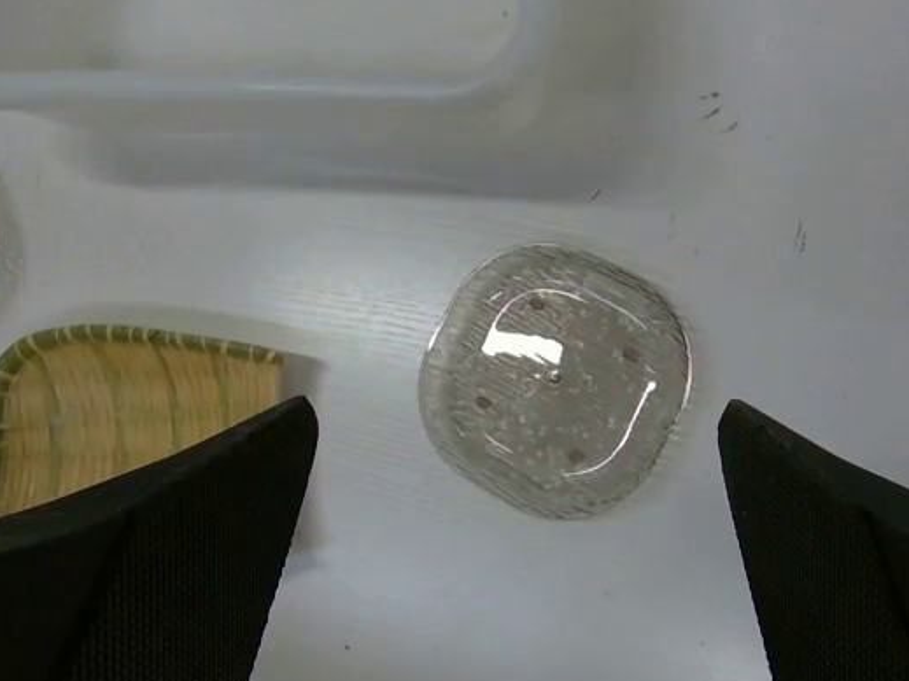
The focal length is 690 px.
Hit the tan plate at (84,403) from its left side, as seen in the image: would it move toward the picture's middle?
yes
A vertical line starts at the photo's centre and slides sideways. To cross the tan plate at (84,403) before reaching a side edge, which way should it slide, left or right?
left
